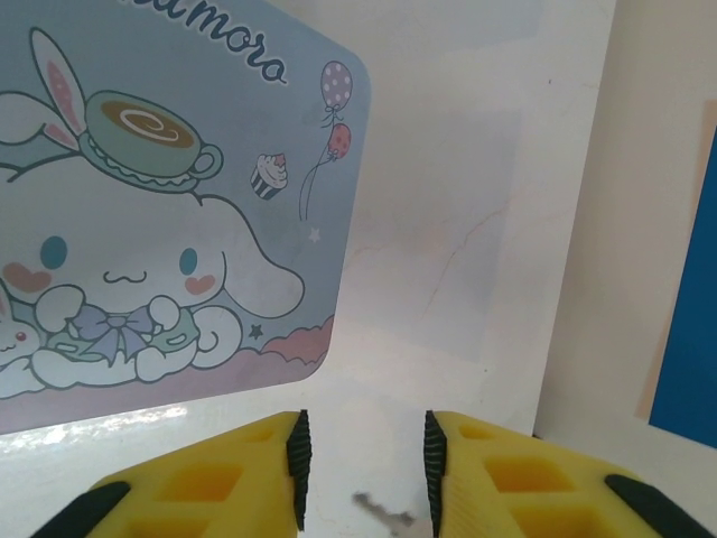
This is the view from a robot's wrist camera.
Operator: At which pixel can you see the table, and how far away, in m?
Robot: x=471, y=280, 0.413 m
